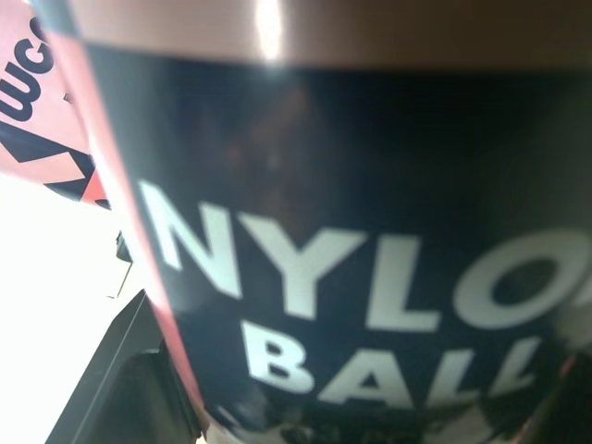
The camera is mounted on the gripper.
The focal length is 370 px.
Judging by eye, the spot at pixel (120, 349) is 60 millimetres from the camera.
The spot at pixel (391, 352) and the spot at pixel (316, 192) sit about 26 millimetres from each other.
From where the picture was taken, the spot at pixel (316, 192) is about 39 millimetres away.
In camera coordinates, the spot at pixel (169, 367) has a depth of 63 millimetres.
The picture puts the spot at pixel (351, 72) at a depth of 33 millimetres.
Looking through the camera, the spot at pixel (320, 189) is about 39 millimetres away.
